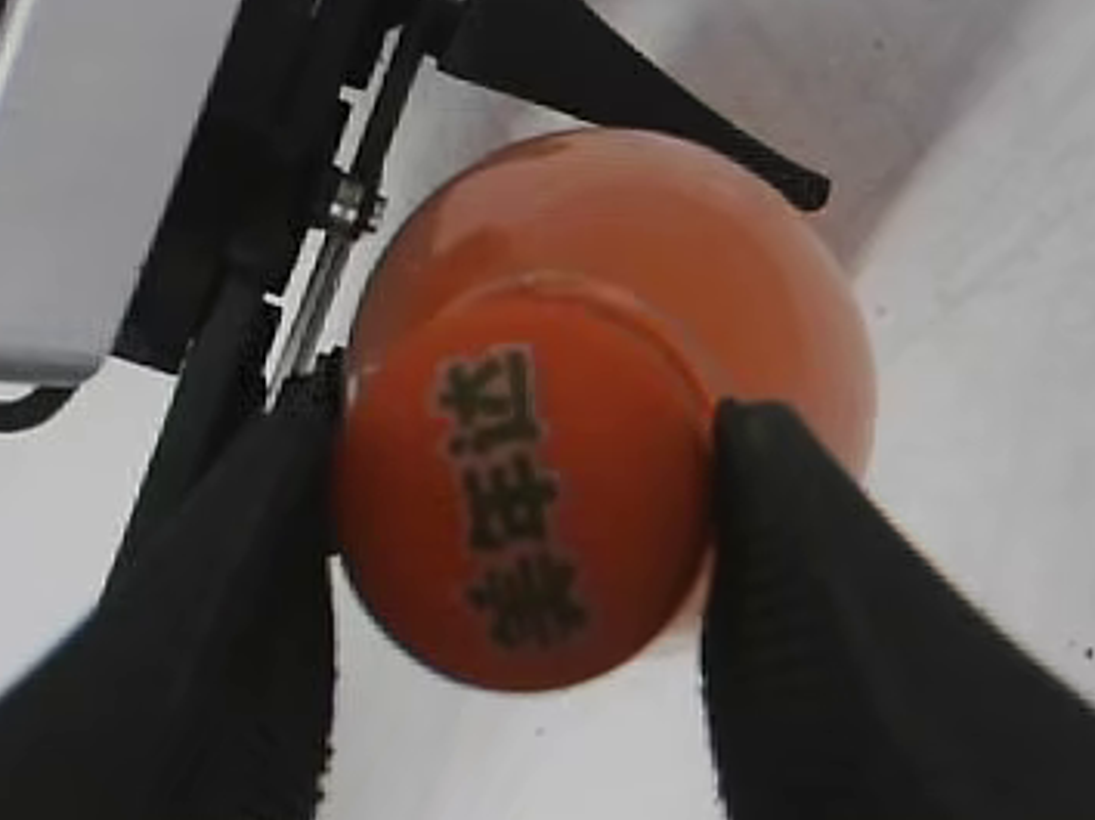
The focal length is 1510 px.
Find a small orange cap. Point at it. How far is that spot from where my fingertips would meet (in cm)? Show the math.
Where the fingertips would meet: at (527, 531), depth ≈ 12.1 cm
Small orange cap: at (524, 437), depth ≈ 11.1 cm
Forward = object depth − fingertip depth = 11.1 − 12.1 = -1.0 cm
Right of the fingertips ≈ 0.0 cm
Down from the fingertips ≈ -0.9 cm
Distance = √(forward² + right² + down²) = √((-1.0)² + 0.0² + (-0.9)²) = 1.3 cm
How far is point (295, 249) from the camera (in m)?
0.227
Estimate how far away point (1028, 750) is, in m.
0.074
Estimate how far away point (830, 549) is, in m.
0.094
